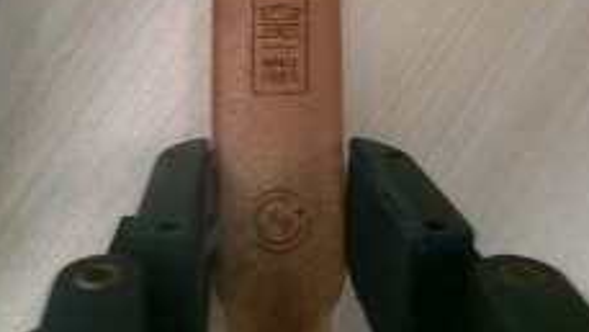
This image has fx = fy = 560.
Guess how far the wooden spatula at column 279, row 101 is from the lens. 9.4 centimeters
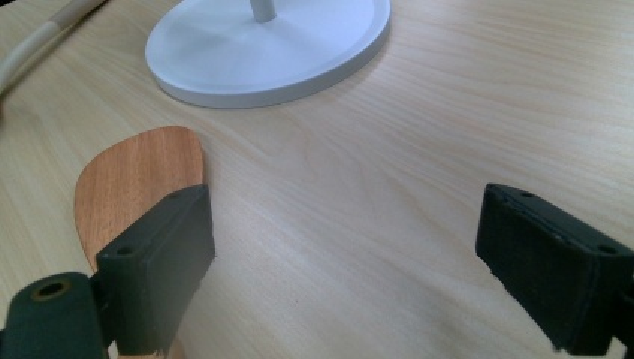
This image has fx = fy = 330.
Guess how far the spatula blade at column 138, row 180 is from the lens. 18.4 centimeters
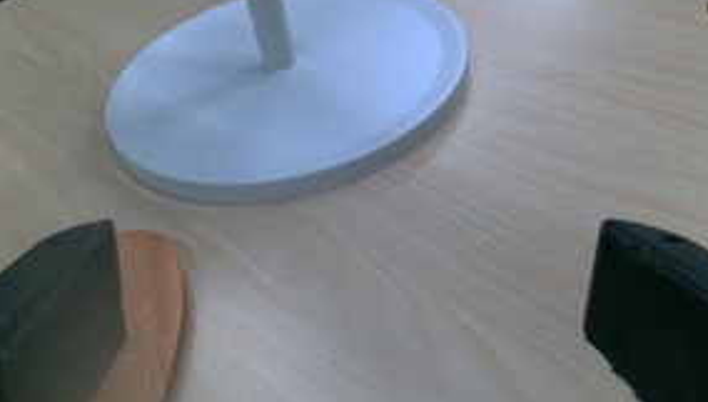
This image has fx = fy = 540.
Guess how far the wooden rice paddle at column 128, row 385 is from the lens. 17.8 centimeters
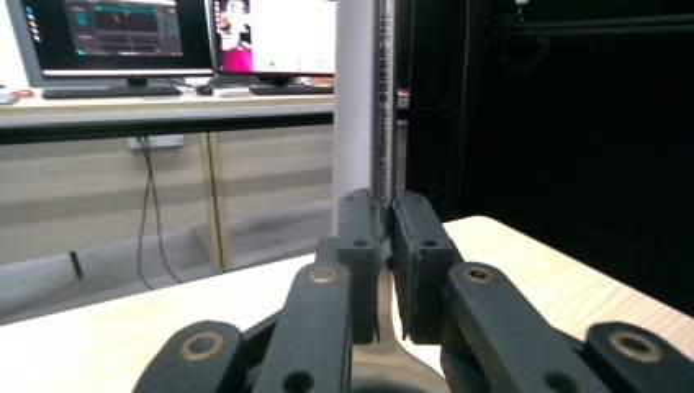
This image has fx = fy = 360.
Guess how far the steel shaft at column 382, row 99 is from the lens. 10.2 centimeters
